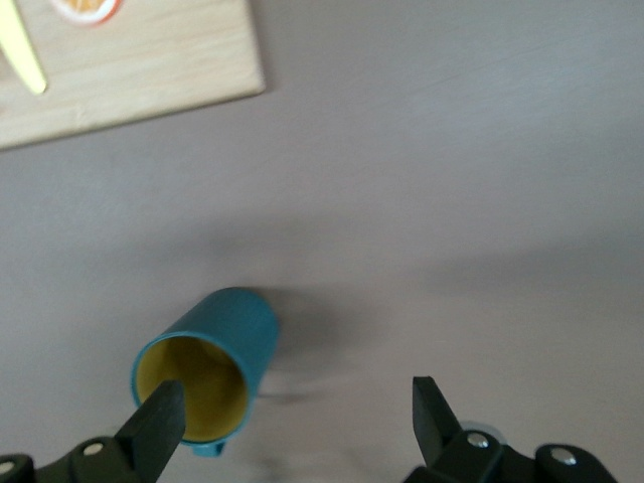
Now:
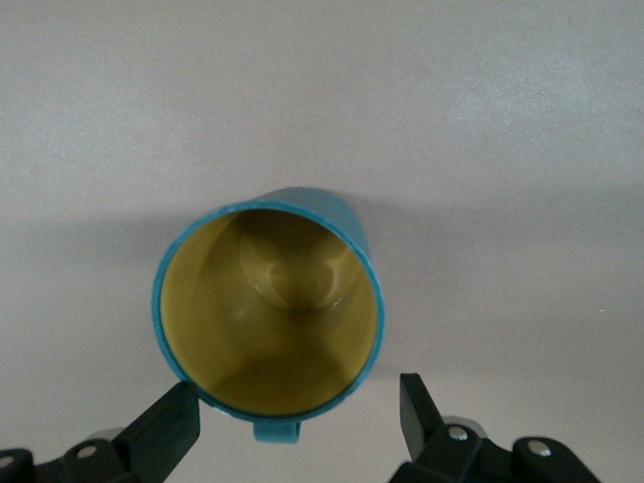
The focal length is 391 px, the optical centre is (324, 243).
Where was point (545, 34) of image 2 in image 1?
[366, 172]
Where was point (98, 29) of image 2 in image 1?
[86, 206]
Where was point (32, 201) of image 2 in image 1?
[61, 316]
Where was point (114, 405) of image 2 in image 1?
hidden
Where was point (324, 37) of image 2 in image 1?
[227, 193]
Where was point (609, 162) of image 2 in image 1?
[426, 246]
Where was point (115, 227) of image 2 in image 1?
[116, 326]
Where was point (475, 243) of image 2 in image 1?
[349, 308]
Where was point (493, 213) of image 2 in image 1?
[357, 288]
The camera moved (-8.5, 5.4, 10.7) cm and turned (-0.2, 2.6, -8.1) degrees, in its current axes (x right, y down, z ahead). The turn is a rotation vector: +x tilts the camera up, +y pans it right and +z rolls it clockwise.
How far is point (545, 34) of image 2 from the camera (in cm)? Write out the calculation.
In image 1: (366, 172)
Lens distortion: small
Without the rotation = (366, 172) rotated by (0.2, -2.6, 8.1) degrees = (358, 176)
Parallax in x = 358 - 545 = -187 px
Pixels from centre = 358 - 324 = 34 px
Depth = (focal length * move right - pixels from centre * move ahead) / parallax = (391 * (-8.5) - 34 * 10.7) / (-187) = (-3323.5 - 363.8) / (-187) = -3687.3 / (-187) = 19.7 cm
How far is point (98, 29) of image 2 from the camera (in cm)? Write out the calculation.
In image 1: (86, 206)
Lens distortion: small
Without the rotation = (86, 206) rotated by (0.2, -2.6, 8.1) degrees = (69, 168)
Parallax in y = 168 - 29 = 139 px
Pixels from centre = 168 - 243 = -75 px
Depth = (focal length * move down - pixels from centre * move ahead) / parallax = (391 * 5.4 - (-75) * 10.7) / 139 = (2111.4 - (-802.5)) / 139 = 2913.9 / 139 = 21.0 cm
